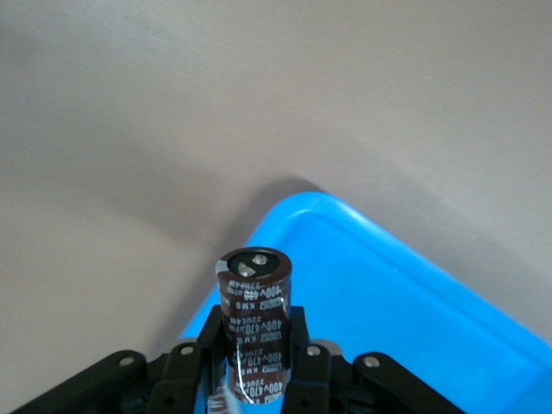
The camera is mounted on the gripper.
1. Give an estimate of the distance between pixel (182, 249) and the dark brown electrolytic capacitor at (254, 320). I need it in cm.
15.6
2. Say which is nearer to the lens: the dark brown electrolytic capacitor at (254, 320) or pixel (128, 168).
dark brown electrolytic capacitor at (254, 320)
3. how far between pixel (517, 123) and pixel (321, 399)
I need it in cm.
26.1
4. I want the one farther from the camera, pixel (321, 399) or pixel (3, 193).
pixel (3, 193)
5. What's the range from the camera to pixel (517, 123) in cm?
24.9
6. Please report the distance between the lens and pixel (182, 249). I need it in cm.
26.6
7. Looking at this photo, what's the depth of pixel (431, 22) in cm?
23.0
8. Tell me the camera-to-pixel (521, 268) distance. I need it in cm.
28.0
